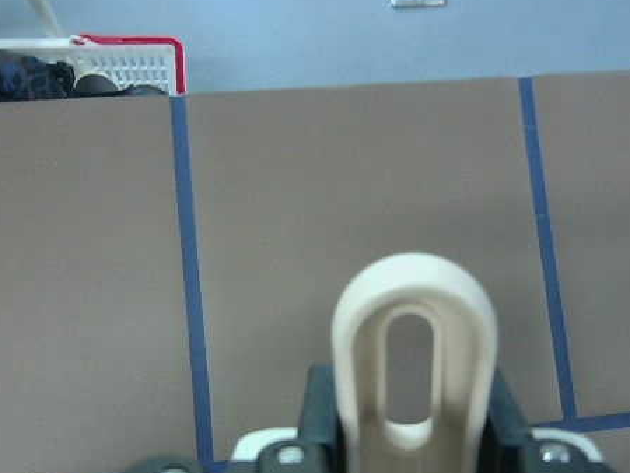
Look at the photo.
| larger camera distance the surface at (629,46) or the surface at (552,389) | the surface at (629,46) |
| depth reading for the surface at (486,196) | 43.4 cm |
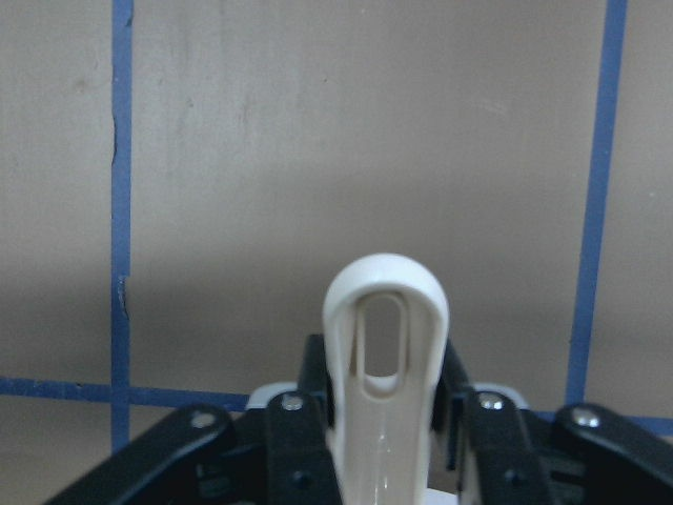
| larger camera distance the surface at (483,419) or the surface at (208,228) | the surface at (208,228) |
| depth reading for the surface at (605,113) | 24.7 cm |
